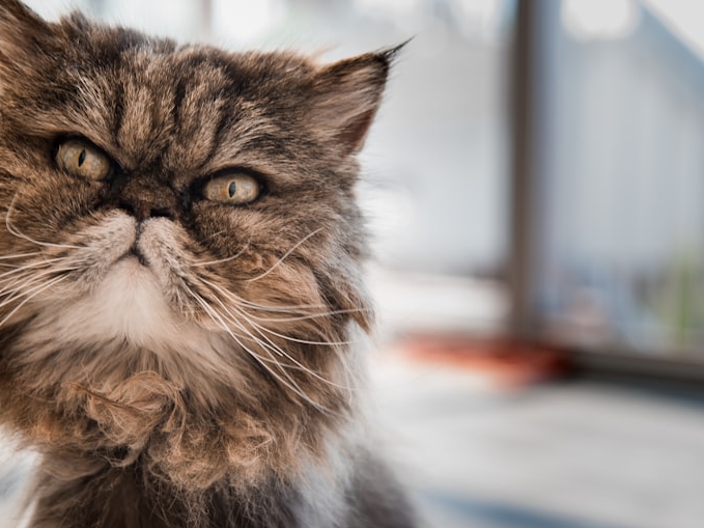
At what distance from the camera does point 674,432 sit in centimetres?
280

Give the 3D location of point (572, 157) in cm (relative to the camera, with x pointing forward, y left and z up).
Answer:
(399, -96, 46)

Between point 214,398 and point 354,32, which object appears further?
point 354,32

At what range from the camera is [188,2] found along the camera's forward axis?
183 inches

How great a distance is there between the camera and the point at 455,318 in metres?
4.23

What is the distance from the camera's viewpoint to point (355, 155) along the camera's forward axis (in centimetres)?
88

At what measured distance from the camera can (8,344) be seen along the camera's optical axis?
80 cm

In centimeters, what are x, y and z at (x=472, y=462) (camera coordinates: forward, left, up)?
(242, -32, -53)

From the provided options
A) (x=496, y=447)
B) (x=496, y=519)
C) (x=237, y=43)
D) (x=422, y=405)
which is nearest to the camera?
(x=237, y=43)

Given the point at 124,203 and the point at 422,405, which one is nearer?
the point at 124,203

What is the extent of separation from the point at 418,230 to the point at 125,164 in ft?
12.2

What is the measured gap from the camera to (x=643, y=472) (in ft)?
7.66

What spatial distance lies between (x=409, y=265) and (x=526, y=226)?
70cm

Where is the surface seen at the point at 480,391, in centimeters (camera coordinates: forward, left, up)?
(336, -47, -47)

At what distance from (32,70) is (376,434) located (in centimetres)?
55

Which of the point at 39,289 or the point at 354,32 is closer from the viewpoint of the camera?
the point at 39,289

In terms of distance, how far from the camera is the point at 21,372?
0.79 metres

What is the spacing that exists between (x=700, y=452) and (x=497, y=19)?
7.17 feet

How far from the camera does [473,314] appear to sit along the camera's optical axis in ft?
13.9

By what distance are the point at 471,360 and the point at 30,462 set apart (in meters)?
2.98

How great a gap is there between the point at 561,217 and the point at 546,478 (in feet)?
6.33

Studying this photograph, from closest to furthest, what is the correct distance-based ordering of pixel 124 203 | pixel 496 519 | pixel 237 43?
pixel 124 203 → pixel 237 43 → pixel 496 519

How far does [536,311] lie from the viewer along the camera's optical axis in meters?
3.97
